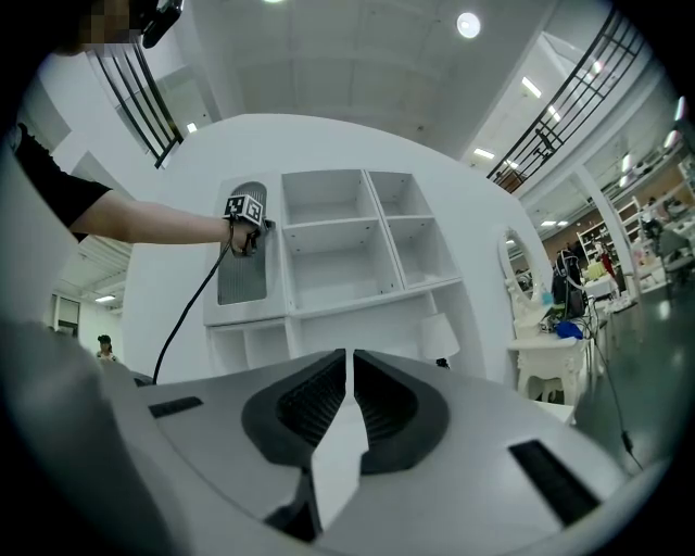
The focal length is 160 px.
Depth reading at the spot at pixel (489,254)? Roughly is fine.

The spot at pixel (489,254) appears at a camera distance of 40 inches.

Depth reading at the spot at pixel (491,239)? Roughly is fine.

The spot at pixel (491,239) appears at a camera distance of 42 inches.

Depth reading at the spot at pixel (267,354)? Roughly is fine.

The spot at pixel (267,354) appears at a camera distance of 25 inches.

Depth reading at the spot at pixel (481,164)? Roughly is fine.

The spot at pixel (481,164) appears at a camera distance of 160 inches.

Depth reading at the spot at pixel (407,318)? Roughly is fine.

The spot at pixel (407,318) appears at a camera distance of 31 inches.

